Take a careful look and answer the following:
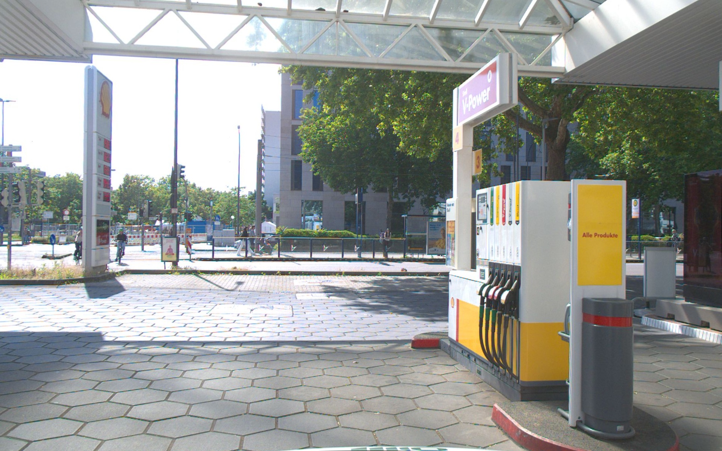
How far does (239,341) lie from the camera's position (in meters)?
8.52

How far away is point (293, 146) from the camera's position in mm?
70637

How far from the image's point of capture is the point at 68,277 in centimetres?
1611

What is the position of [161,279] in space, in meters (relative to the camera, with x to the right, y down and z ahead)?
(-6.04, 1.63, 17.86)

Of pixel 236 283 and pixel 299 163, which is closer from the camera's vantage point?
pixel 236 283

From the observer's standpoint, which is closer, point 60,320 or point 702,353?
point 702,353

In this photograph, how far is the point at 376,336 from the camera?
29.6 feet

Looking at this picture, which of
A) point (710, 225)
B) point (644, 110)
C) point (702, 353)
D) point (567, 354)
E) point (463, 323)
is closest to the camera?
point (567, 354)

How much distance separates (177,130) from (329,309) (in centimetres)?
1374

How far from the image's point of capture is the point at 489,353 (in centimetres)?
632

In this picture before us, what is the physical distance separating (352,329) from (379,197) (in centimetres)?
6197

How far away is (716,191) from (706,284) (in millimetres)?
1428

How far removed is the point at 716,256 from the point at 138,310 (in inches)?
393

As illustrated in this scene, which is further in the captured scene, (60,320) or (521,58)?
(60,320)

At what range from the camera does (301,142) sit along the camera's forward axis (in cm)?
7072

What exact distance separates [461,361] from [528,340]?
75.0 inches

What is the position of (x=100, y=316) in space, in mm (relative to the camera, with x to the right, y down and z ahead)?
(-4526, 1533, 10319)

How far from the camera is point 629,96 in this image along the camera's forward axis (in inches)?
1053

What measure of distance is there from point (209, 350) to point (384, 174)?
156ft

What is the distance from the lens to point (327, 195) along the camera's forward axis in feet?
232

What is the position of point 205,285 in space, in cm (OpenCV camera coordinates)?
(-444, 167, 1672)

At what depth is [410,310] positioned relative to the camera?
12.2 meters

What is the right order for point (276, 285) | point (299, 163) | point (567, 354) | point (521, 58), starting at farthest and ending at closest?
point (299, 163) → point (276, 285) → point (521, 58) → point (567, 354)
